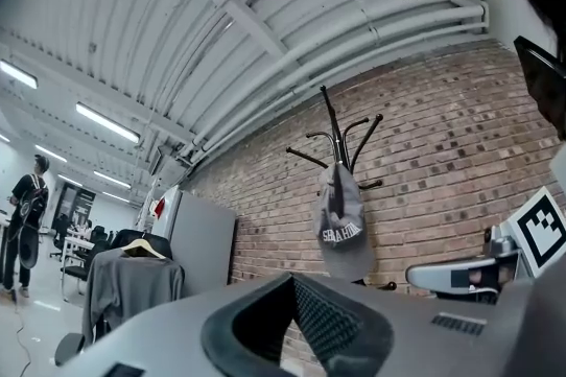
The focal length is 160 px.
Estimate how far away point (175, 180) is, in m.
2.986
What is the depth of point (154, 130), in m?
2.013
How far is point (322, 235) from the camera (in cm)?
34.1
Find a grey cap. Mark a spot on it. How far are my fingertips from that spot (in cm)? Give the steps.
Where the fingertips would meet: at (302, 273), depth ≈ 11.0 cm
Grey cap: at (339, 227), depth ≈ 31.2 cm
Forward = object depth - fingertip depth = 31.2 - 11.0 = 20.2 cm
Right of the fingertips ≈ 9.0 cm
Down from the fingertips ≈ 0.1 cm
Total distance = √(forward² + right² + down²) = √(20.2² + 9.0² + 0.1²) = 22.1 cm
